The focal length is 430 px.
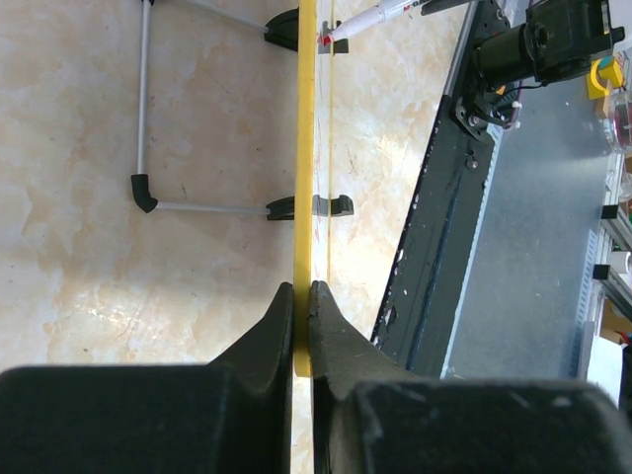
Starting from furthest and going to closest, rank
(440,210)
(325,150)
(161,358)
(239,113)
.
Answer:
(440,210) > (325,150) > (239,113) > (161,358)

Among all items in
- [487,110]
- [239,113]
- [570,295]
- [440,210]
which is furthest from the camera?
[570,295]

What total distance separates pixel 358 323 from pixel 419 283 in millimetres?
97

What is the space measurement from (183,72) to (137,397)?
0.309 meters

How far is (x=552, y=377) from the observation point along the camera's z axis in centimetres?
68.6

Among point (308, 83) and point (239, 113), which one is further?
point (239, 113)

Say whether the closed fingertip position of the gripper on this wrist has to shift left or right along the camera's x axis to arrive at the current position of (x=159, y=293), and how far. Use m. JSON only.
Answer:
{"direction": "left", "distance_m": 0.103}

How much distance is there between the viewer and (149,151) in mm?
285

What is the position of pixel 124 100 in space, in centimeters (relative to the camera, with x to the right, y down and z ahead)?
(-12.6, -9.0, 27.5)

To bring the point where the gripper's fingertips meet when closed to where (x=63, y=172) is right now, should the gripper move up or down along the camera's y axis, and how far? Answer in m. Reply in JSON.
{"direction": "up", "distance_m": 0.059}

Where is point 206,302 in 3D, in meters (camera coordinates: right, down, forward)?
(-0.080, 0.048, 0.310)

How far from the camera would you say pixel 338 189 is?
39.7 cm

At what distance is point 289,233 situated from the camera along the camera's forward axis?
0.360 m

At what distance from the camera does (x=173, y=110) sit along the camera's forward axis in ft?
0.972

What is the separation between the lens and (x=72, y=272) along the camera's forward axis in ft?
0.831

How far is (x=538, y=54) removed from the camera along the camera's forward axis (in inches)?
18.22

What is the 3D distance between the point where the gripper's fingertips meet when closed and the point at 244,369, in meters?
0.075

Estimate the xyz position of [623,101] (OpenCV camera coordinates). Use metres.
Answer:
(0.606, -0.268, 0.848)

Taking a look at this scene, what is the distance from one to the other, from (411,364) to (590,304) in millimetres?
528

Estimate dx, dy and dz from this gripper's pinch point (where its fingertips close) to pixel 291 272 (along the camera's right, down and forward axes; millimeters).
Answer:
(-16, 10, 211)

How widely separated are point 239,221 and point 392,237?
7.18 inches

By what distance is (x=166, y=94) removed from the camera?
293mm

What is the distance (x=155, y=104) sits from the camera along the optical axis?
0.945ft

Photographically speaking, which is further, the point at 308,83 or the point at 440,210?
the point at 440,210

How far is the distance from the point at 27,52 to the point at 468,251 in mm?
476

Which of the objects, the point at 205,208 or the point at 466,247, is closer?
the point at 205,208

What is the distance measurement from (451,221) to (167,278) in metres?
0.346
